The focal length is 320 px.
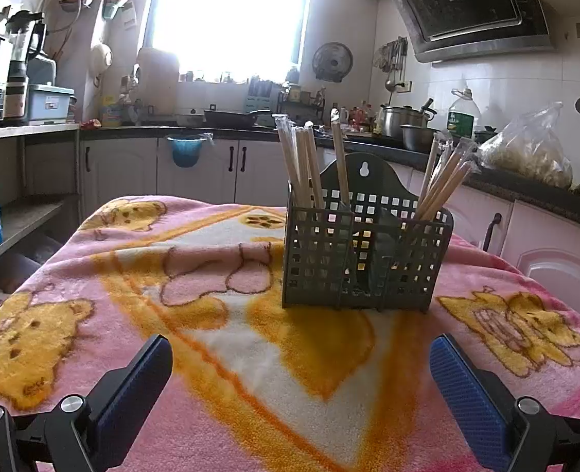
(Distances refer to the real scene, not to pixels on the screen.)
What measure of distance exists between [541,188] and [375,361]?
0.499 m

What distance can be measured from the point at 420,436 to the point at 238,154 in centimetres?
153.0

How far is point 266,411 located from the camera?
190 mm

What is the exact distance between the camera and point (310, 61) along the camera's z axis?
2.001 m

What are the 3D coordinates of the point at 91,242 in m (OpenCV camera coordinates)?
(-0.303, 0.006, 0.418)

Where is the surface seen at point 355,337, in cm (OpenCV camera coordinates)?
(6.1, 9.5, 28.4)

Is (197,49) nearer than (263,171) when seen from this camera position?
No

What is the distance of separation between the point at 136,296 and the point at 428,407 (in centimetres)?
29.7

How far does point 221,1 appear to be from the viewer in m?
1.787

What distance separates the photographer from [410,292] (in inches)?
13.19

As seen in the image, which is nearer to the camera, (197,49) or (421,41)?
(421,41)

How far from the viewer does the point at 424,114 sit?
133.2 cm

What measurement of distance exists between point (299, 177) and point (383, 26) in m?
2.256

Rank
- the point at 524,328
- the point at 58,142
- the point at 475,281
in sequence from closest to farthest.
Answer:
the point at 524,328, the point at 475,281, the point at 58,142

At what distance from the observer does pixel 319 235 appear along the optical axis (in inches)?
12.15

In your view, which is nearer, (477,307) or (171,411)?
(171,411)

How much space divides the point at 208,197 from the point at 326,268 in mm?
1363

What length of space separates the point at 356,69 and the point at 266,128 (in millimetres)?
873

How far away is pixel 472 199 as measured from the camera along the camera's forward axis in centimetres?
67.7

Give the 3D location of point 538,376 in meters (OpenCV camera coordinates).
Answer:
(0.246, 0.136, 0.220)

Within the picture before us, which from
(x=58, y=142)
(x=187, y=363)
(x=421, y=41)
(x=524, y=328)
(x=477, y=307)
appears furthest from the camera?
(x=421, y=41)

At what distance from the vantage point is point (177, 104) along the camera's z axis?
1892 millimetres

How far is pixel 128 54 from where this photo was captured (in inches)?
64.35
